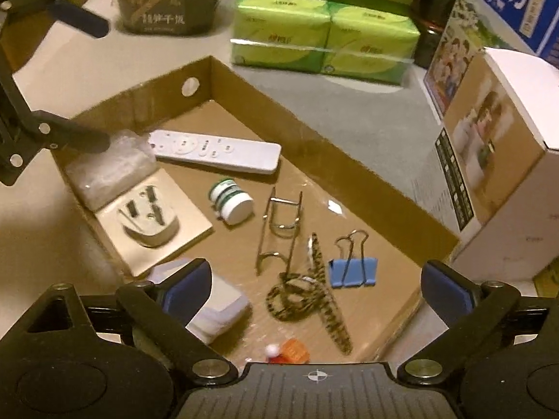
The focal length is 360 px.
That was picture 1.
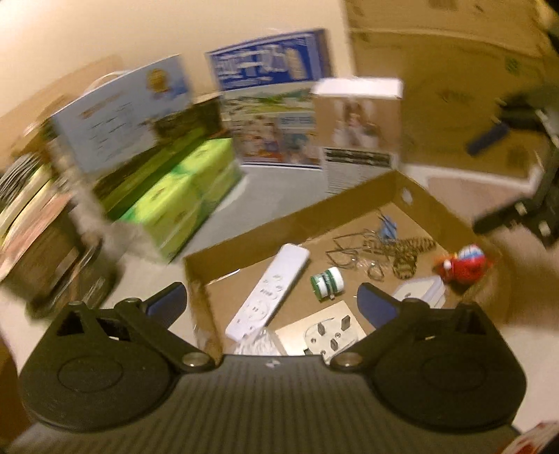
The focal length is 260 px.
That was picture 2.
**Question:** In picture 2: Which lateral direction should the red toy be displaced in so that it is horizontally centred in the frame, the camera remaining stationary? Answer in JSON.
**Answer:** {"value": "left"}

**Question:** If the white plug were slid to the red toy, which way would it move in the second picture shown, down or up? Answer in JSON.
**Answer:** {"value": "up"}

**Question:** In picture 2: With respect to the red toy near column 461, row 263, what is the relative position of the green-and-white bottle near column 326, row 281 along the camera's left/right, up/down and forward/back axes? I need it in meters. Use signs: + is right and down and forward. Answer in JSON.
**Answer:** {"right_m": -0.149, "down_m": 0.021, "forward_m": 0.057}

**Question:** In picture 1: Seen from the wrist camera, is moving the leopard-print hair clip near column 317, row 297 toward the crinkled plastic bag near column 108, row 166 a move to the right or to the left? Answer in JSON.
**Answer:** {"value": "left"}

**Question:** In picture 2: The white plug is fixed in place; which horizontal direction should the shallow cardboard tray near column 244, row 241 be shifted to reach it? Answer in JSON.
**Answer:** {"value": "right"}

